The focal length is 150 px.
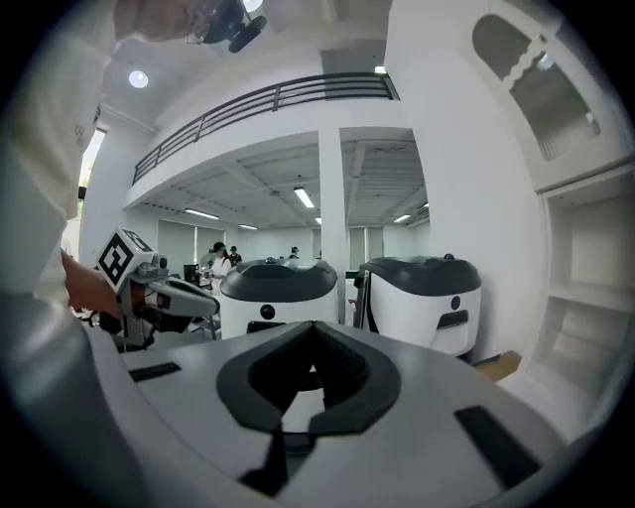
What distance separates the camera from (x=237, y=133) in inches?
59.79

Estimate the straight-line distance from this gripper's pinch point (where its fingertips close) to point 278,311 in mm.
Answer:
426

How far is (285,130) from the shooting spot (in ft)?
4.610

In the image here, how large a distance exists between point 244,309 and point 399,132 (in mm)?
2050

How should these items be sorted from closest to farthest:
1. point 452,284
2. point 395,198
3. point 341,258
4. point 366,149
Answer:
point 452,284 < point 341,258 < point 366,149 < point 395,198

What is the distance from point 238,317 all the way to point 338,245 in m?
0.971

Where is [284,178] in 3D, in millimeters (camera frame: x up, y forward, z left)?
(1419, 2802, 600)

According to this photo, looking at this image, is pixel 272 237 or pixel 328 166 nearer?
pixel 328 166

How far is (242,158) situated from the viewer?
5.599 feet

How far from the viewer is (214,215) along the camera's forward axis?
4265 mm

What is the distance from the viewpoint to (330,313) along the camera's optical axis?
21.63 inches

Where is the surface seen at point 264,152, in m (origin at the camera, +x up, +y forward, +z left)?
(1.219, 1.648, 0.628)

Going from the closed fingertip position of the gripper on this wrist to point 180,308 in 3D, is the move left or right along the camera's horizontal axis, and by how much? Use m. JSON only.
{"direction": "left", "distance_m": 0.173}

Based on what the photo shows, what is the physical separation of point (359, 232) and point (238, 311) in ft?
16.918

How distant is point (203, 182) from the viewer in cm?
257.6

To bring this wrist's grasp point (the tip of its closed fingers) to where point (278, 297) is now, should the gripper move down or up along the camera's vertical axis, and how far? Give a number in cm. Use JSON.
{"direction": "down", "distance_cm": 11.1}

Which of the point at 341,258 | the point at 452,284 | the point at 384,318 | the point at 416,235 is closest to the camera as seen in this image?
the point at 452,284

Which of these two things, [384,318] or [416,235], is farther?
[416,235]

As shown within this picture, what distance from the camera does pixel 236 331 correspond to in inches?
19.11

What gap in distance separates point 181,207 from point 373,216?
6233 mm

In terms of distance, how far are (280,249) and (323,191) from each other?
12.915ft

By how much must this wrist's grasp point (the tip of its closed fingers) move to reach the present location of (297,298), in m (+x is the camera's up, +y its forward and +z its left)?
(-0.115, 0.389, 0.052)

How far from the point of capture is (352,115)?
4.204 ft

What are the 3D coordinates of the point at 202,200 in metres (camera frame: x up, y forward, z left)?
(1.286, 3.368, 2.974)

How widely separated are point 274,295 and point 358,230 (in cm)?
509.9

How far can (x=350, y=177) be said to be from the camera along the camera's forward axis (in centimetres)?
259.4

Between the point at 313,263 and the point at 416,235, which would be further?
the point at 416,235
